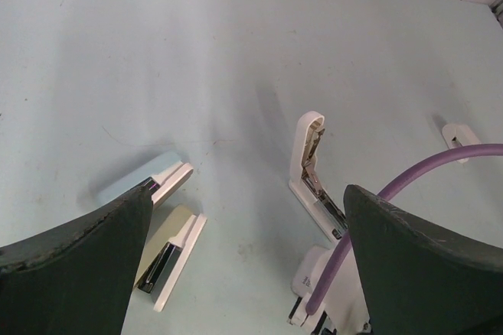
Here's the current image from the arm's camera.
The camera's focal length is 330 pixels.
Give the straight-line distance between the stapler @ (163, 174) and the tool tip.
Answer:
0.239 meters
